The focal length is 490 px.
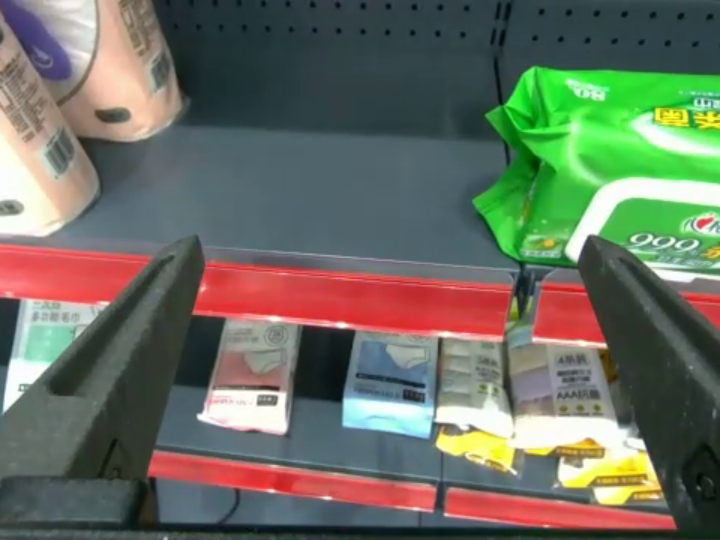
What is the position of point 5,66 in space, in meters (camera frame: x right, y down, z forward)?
(-0.191, -0.110, 0.265)

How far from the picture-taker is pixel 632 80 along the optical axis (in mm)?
256

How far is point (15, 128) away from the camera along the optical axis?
278 mm

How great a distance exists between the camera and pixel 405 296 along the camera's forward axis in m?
0.31

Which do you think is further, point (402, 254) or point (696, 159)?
point (402, 254)

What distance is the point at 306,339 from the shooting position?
28.98 inches

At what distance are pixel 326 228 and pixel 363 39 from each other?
0.26 m

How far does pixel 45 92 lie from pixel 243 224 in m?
0.14

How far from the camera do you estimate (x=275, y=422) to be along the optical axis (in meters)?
0.64

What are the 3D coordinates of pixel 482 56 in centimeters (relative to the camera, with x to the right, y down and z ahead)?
(11.9, -20.7, 48.2)

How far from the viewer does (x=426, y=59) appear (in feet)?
1.59

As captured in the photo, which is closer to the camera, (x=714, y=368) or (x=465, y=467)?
(x=714, y=368)

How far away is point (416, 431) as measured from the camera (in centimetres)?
64.6

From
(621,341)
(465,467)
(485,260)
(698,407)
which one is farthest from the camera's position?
(465,467)

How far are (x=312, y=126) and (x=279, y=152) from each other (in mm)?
43

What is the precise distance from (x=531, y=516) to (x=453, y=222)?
1.541 ft

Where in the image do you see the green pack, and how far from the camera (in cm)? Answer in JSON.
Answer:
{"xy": [684, 165], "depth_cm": 22.2}

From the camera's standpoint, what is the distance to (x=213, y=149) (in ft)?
1.27
